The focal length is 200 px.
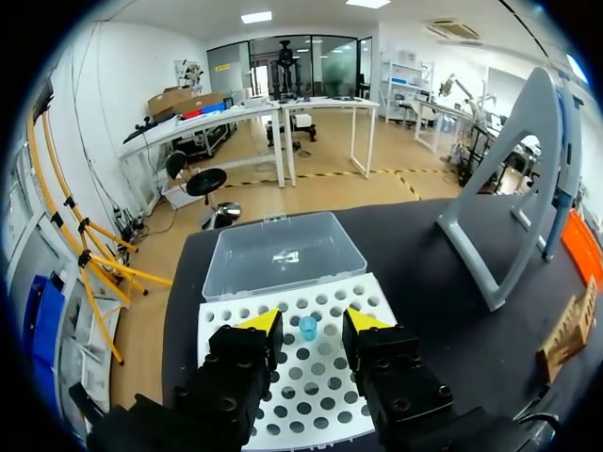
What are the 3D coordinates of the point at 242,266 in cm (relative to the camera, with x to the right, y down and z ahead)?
(-7.6, 3.4, 20.9)

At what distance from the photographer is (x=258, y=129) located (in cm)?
325.3

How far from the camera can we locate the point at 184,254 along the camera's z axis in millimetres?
239

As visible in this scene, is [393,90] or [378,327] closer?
[378,327]

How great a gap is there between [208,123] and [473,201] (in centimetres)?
157.9

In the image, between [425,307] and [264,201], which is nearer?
[425,307]

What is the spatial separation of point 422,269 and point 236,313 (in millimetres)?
207

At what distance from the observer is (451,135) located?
3409mm

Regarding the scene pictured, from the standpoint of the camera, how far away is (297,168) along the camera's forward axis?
2.04 m

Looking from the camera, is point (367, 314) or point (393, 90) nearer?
point (367, 314)

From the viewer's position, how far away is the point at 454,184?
1.83m

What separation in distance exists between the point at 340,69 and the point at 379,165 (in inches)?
162.61

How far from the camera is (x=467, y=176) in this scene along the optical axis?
5.945 ft

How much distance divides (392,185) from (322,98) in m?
1.04

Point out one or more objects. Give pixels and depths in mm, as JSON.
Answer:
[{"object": "white tip box", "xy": [377, 293], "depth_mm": 128}]

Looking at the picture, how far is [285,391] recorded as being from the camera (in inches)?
3.39

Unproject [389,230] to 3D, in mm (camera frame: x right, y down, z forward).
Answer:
(107, -8, 262)

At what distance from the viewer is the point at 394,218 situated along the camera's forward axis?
27.7 centimetres
